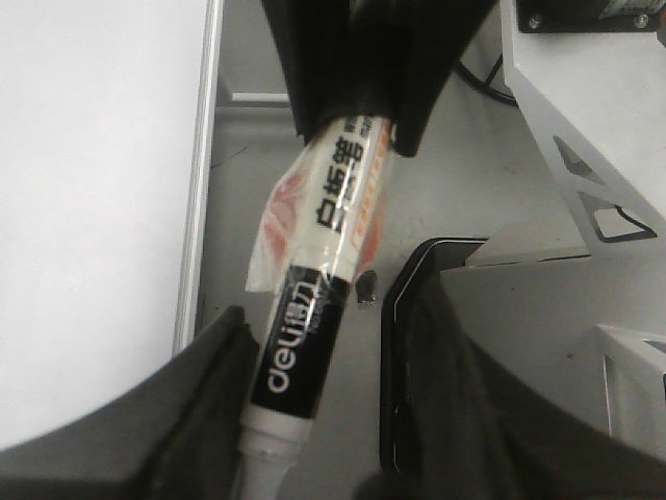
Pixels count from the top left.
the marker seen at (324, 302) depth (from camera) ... 4.2 inches
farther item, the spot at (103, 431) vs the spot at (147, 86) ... the spot at (147, 86)
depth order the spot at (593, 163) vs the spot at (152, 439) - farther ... the spot at (593, 163)
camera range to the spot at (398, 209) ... 44.4 inches
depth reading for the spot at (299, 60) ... 4.3 inches
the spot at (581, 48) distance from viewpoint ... 14.6 inches
